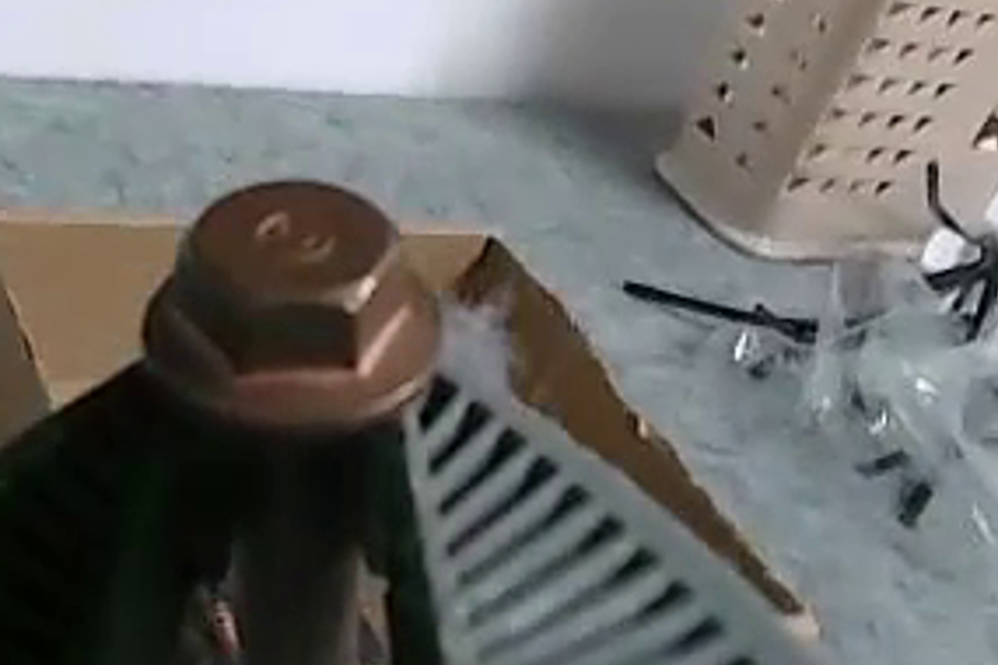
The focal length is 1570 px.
[request] What's the minimum gripper opening that fits around the copper-coloured hex-head bolt at (292, 323)? Tell me briefly.
[reply] 0.021 meters or so.
[request] Along the viewing direction, how far away is the perforated holder? Tell me briefly.
[reply] Its depth is about 0.580 meters.
[request] What's farther from the viewpoint: the copper-coloured hex-head bolt at (292, 323) or the cardboard box at (12, 341)? Tell me briefly.
[reply] The cardboard box is the farther one.
